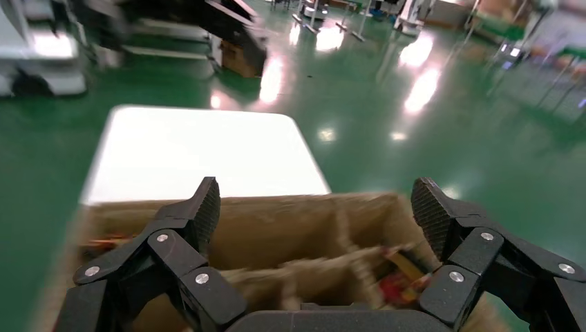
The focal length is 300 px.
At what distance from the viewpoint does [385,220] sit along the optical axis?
0.437 metres

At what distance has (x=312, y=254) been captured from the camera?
433mm
